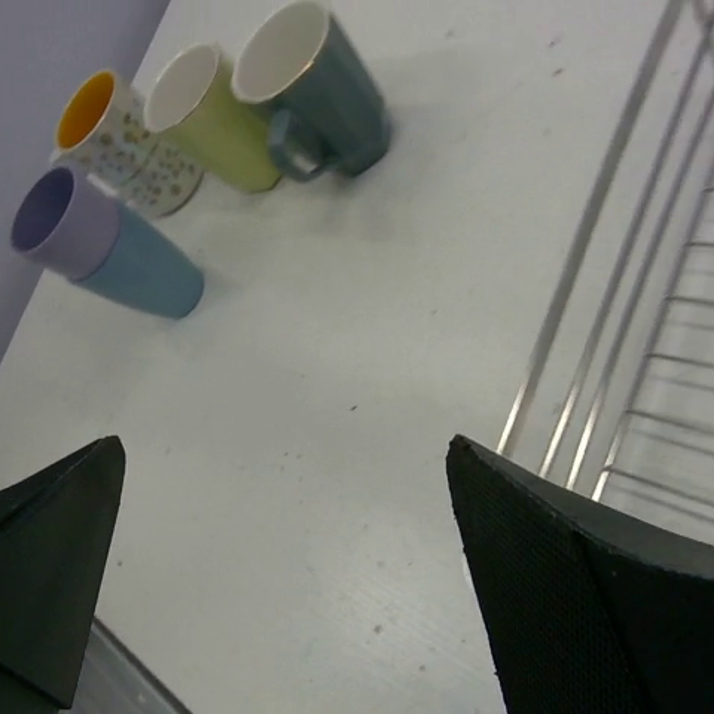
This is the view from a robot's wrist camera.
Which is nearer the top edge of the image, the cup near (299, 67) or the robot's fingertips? the cup near (299, 67)
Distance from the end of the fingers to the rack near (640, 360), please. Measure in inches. 9.4 in
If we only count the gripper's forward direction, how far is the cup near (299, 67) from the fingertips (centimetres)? 31.1 cm
